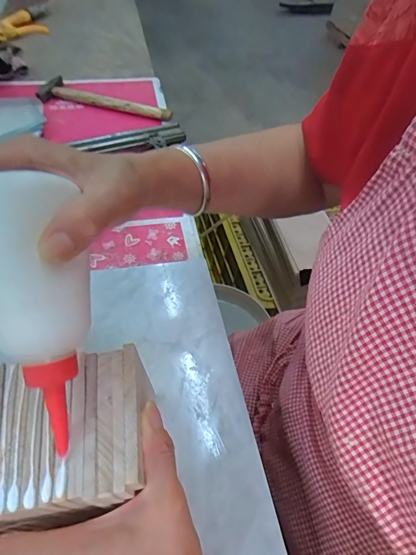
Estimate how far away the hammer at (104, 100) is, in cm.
66.6
